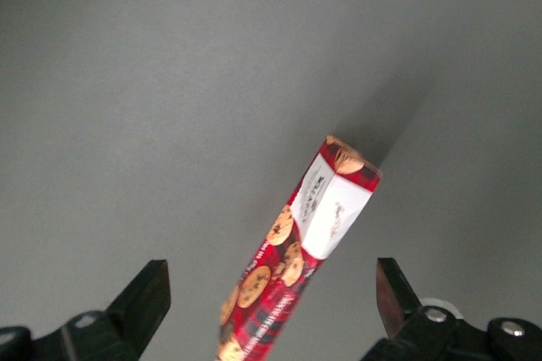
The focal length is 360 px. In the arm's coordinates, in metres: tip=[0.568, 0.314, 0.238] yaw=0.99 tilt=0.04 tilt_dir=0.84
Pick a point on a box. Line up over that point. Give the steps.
Box: pixel (313, 234)
Spot straight below the gripper: (276, 157)
Offset right in the image ≈ 0.033 m
Offset up in the image ≈ -0.054 m
Image right, in the arm's axes = (cos(yaw), sin(yaw)) = (cos(0.99), sin(0.99)) = (0.549, 0.836)
Image up, in the arm's axes = (-sin(yaw), cos(yaw)) = (-0.836, 0.549)
Move = offset right × image right + offset up × image up = 0.033 × (0.549, 0.836) + (-0.054) × (-0.836, 0.549) = (0.063, -0.002) m
New position = tip + move = (0.568, 0.314) + (0.063, -0.002) = (0.631, 0.312) m
Distance to move = √(0.063² + (-0.002)²) = 0.063 m
Lined up already (within 0.02 m)? 0.063 ≥ 0.02, so no
